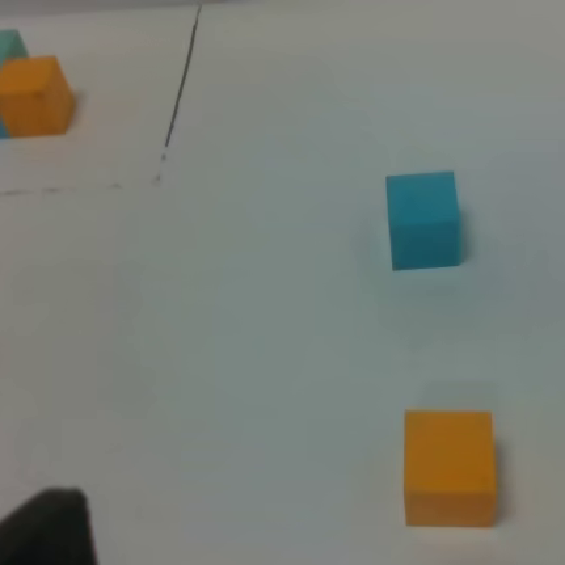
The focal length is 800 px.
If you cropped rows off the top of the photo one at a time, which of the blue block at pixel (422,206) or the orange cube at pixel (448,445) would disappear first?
the blue block
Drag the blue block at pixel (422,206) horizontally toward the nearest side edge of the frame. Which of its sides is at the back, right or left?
left
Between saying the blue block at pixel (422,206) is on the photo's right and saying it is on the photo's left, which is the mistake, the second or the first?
the second
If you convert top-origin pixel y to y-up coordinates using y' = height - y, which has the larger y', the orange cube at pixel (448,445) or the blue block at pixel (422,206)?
the blue block
